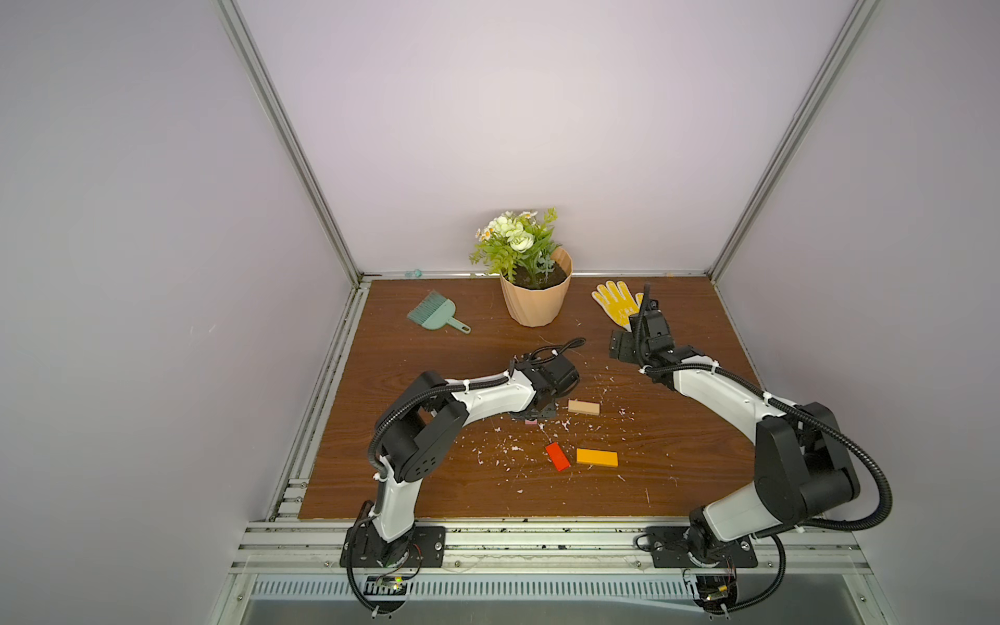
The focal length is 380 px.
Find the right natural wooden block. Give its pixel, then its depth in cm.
(587, 407), 93.2 cm
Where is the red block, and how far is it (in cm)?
(557, 455), 86.1 cm
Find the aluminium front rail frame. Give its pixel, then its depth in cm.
(475, 549), 76.6 cm
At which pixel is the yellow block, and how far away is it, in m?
(594, 456), 0.857 m
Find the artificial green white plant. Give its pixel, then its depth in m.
(525, 252), 0.876 m
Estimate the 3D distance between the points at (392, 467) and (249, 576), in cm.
48.6
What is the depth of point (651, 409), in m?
0.94
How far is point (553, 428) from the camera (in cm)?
90.8
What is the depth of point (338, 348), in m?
1.09
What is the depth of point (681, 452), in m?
0.87
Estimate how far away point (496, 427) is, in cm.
90.9
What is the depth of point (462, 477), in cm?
84.4
